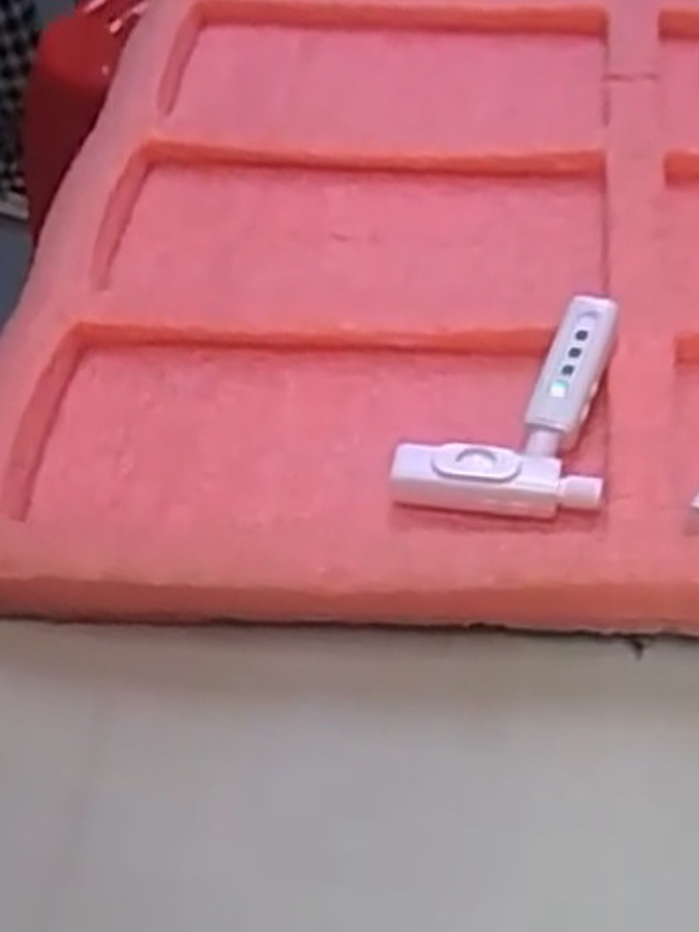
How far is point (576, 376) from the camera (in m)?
0.35
